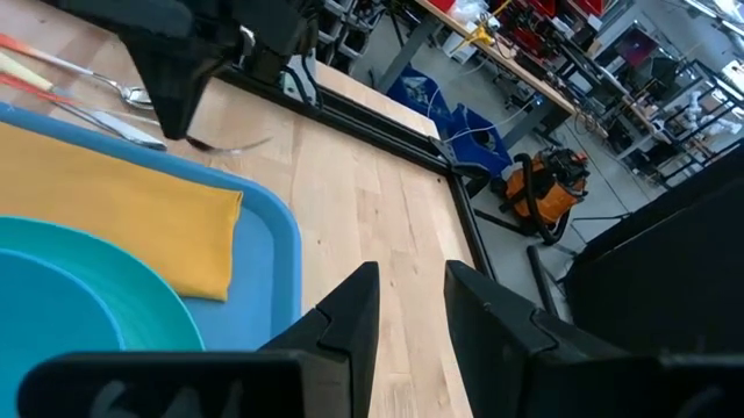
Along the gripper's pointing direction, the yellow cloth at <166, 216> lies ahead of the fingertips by 21cm.
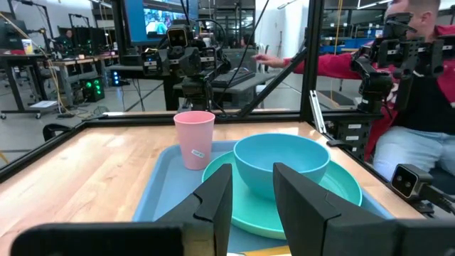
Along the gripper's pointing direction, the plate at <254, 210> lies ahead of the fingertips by 19cm.
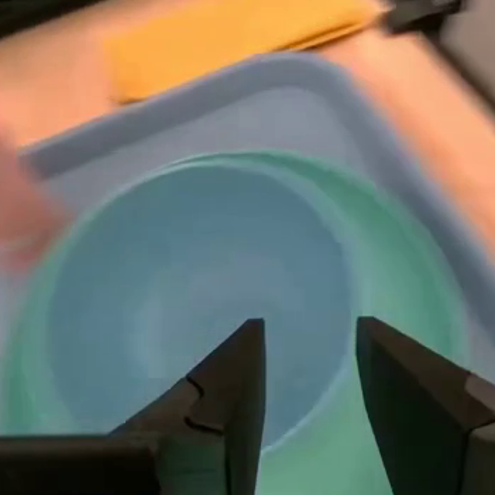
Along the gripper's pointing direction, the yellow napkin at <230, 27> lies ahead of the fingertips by 37cm.
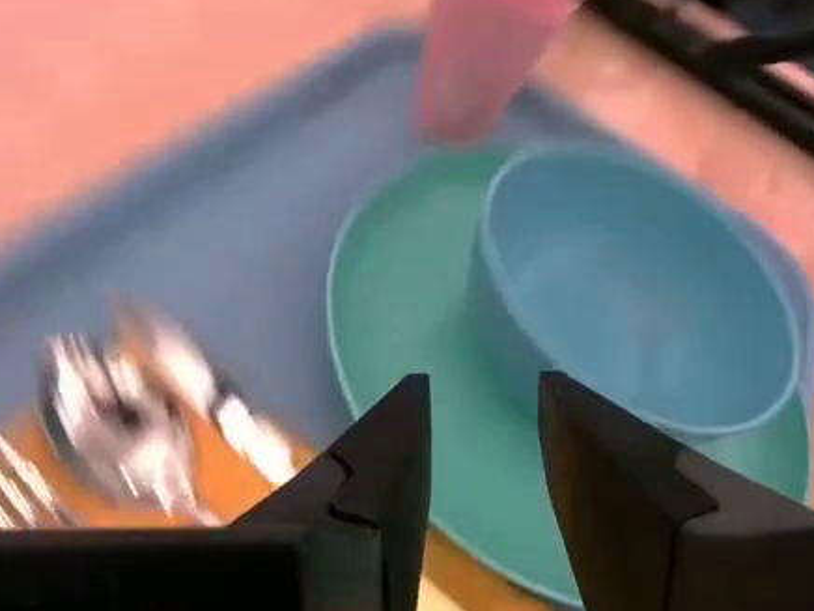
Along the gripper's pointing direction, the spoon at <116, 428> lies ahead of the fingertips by 10cm.
